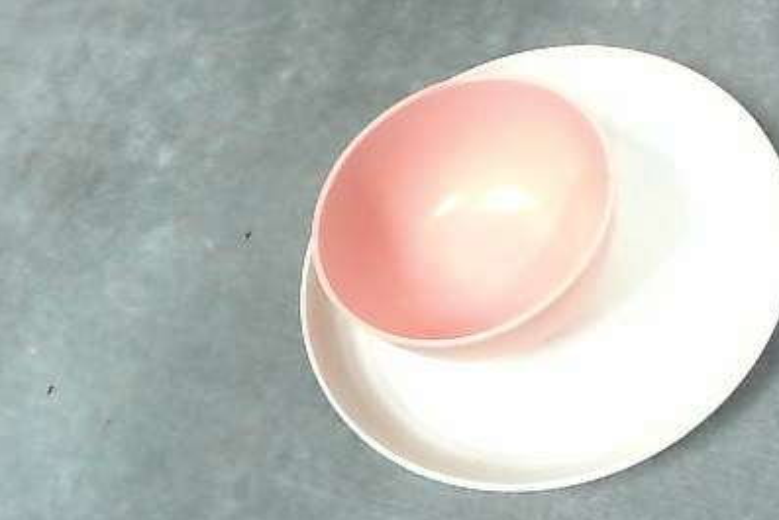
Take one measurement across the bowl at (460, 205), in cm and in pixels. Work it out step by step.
Actual size ≈ 11.6 cm
Edges: (315, 235), (609, 185)
Size in pixels = √((609 − 315)² + (235 − 185)²) = 298 px
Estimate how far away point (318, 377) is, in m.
0.362
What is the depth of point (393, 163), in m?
0.375
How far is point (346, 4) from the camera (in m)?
0.482
